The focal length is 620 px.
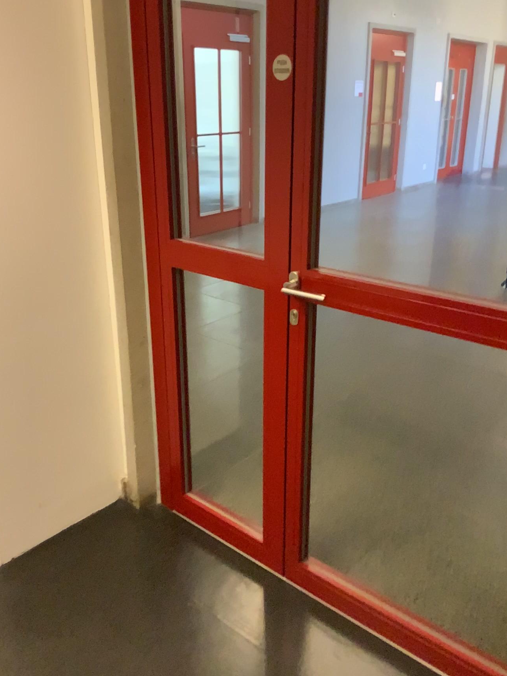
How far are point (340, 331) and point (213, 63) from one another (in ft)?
7.64

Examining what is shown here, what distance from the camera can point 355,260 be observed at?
467cm

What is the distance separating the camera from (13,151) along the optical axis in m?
1.83

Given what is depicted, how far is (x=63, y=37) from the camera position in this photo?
1876 mm

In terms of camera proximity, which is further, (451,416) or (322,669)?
(451,416)

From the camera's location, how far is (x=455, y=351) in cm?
397

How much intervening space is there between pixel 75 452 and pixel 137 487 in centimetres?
31

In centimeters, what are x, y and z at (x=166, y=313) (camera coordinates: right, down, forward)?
(-30, -8, 213)

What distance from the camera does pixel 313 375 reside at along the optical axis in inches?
145

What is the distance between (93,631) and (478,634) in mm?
1176

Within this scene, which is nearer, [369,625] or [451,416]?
[369,625]

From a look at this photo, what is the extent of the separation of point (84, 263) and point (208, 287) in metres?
0.67

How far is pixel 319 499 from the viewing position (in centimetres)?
257

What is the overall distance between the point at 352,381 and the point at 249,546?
1.61 meters

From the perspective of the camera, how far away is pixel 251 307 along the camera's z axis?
9.50 feet

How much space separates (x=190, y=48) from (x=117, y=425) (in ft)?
4.64

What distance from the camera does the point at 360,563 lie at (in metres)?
2.21

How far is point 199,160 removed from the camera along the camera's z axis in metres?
2.46

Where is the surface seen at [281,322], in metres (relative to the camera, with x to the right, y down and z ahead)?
(0.08, -0.04, 1.77)

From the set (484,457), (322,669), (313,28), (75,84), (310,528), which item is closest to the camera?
(313,28)

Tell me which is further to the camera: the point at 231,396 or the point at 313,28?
the point at 231,396

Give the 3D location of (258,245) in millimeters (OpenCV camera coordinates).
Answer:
(13, -269, 1809)

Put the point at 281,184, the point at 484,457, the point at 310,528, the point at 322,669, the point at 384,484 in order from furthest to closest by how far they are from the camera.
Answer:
the point at 484,457, the point at 384,484, the point at 310,528, the point at 322,669, the point at 281,184
